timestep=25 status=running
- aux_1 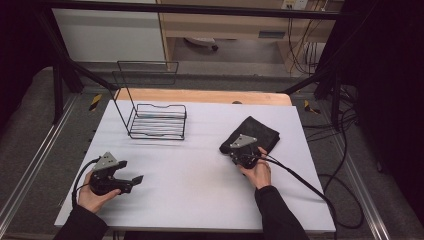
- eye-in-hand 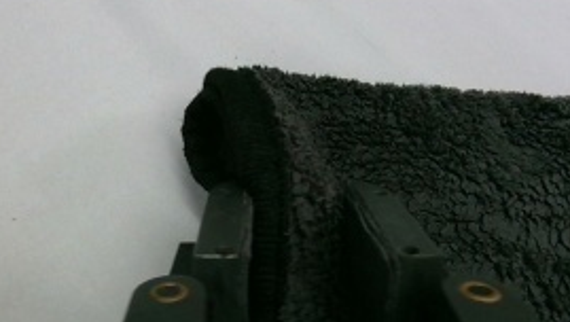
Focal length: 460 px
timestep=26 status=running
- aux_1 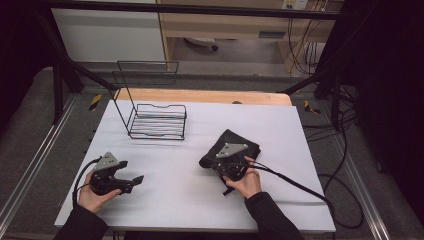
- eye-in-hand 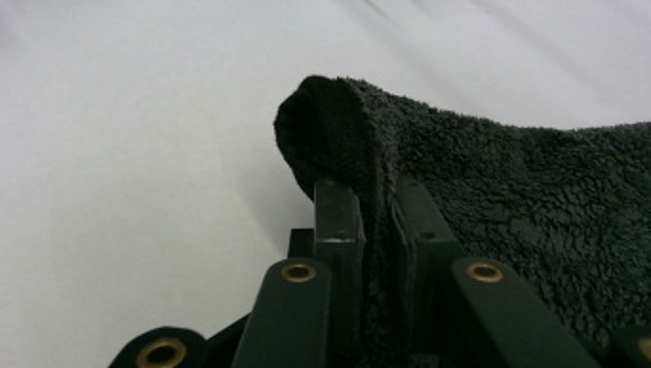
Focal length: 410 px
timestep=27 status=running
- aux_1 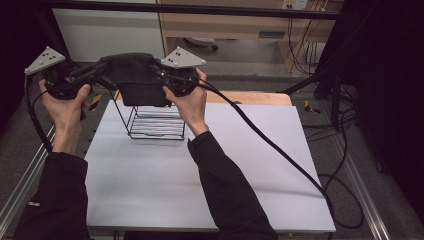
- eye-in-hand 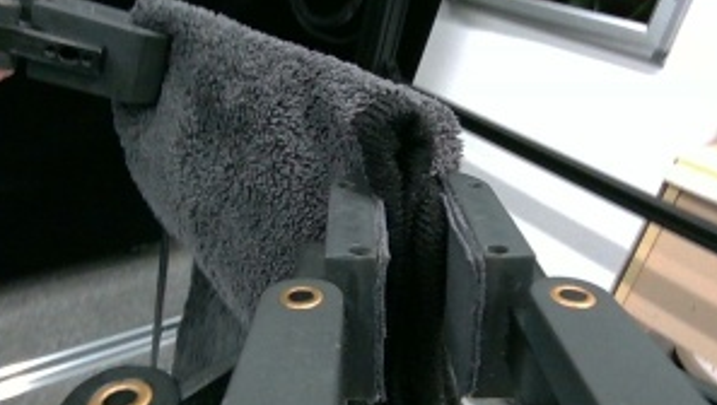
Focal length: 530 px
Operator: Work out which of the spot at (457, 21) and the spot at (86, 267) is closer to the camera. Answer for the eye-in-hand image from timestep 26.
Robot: The spot at (86, 267)
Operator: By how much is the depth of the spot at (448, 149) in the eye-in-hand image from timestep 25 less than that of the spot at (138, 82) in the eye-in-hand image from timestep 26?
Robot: 7.3 cm
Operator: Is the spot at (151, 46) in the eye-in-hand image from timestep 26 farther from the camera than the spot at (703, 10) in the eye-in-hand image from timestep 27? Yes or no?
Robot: No
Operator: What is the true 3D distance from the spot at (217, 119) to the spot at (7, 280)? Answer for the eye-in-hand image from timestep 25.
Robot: About 6.1 cm
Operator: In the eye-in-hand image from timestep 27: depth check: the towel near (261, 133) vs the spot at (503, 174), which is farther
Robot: The spot at (503, 174)
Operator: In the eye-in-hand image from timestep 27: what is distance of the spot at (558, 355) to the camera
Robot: About 6.3 cm
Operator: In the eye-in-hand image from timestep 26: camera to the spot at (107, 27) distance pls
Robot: About 21.0 cm
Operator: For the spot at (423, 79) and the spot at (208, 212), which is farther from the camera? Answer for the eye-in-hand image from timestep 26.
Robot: The spot at (423, 79)
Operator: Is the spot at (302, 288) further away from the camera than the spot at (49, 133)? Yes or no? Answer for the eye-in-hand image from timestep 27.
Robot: No
